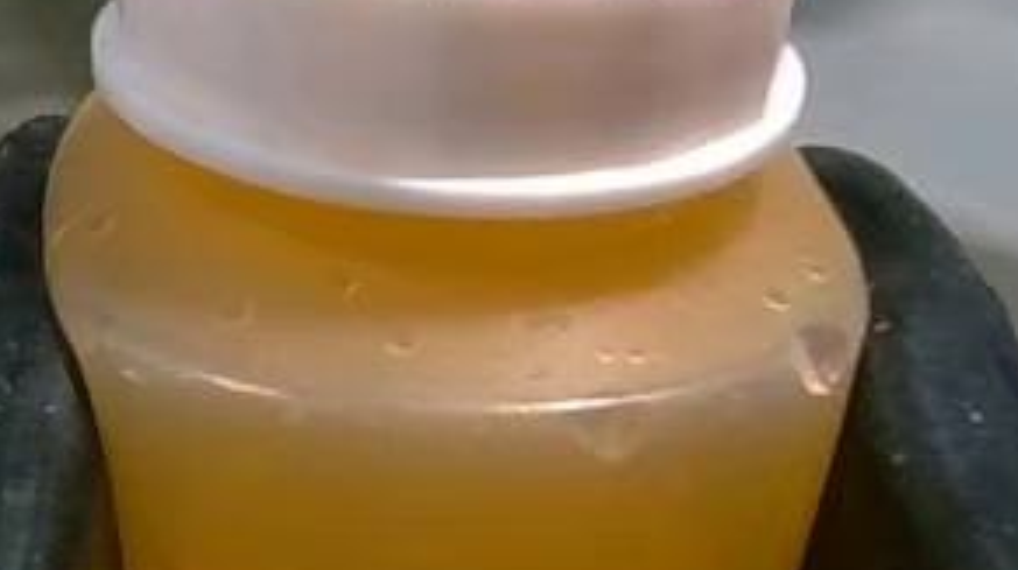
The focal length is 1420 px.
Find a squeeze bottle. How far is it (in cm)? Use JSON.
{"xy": [460, 295], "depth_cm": 6.0}
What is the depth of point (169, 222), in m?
0.066
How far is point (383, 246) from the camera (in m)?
0.061
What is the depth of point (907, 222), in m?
0.076
